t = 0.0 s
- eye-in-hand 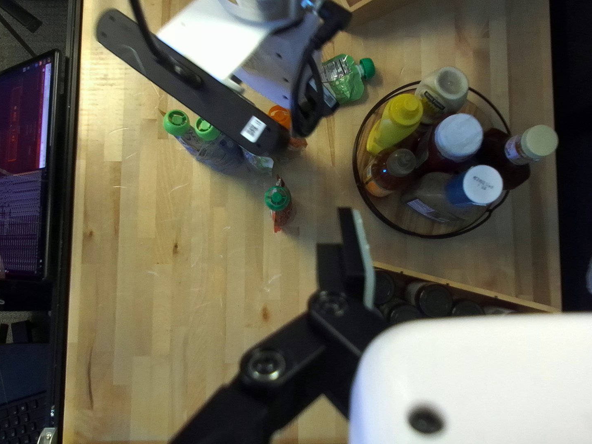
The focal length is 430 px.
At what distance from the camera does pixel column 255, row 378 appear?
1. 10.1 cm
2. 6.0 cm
1

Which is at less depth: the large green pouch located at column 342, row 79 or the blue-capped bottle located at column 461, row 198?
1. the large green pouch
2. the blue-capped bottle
2

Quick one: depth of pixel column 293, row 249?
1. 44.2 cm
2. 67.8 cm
2

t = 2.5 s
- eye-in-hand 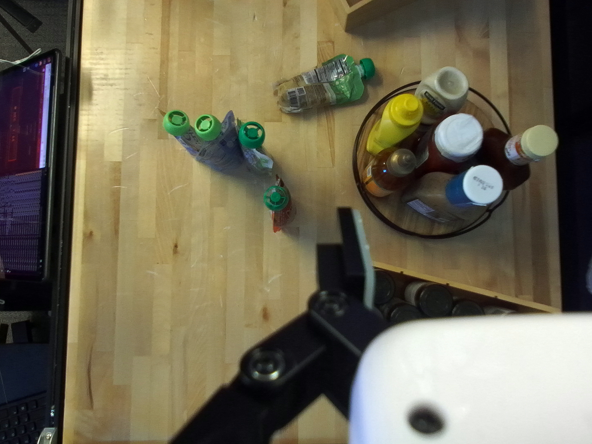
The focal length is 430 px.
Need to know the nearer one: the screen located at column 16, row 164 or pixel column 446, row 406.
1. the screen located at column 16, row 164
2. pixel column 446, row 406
2

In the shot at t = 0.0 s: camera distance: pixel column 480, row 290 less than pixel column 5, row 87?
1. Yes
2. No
1

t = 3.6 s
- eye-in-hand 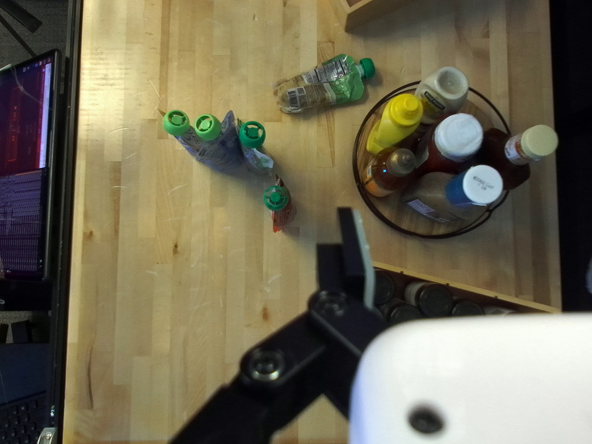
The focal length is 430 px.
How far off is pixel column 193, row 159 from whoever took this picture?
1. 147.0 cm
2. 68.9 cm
2

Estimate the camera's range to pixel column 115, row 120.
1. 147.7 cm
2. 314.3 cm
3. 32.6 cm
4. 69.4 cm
4

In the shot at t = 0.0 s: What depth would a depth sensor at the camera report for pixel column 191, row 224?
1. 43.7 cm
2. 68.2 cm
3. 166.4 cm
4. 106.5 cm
2

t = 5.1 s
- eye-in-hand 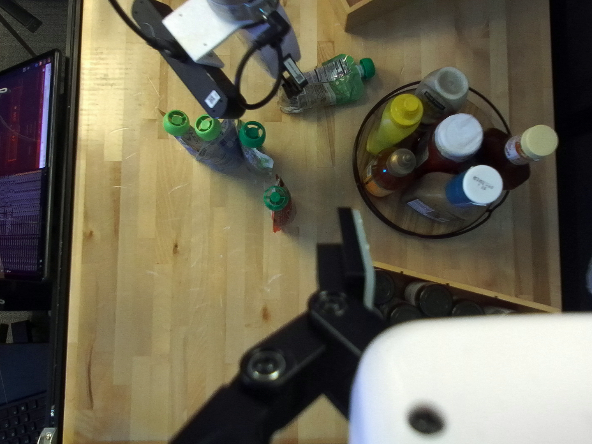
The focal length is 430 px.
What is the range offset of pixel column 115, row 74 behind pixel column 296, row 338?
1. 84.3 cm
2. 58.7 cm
2

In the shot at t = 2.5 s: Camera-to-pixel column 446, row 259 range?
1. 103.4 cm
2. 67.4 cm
2

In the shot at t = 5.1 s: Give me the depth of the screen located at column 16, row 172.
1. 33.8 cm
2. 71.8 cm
2

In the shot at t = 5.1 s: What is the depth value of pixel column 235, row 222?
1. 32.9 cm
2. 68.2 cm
2

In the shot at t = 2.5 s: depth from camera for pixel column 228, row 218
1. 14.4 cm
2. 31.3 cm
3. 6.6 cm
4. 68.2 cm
4

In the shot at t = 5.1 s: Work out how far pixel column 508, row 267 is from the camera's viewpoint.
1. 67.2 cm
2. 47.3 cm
1

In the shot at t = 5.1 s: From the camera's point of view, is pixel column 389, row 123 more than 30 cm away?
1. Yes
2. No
1

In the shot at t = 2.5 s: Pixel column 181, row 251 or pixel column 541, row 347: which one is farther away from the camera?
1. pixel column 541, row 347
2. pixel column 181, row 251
2

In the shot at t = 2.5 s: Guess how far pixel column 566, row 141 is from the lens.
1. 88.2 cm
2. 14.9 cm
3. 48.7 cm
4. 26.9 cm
1

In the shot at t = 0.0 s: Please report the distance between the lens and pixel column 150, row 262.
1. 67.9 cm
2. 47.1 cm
1

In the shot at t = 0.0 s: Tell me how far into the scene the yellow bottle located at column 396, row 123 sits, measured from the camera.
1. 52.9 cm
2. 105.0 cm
1

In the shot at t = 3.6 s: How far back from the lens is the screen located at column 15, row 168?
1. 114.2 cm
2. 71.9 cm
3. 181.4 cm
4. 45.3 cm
2

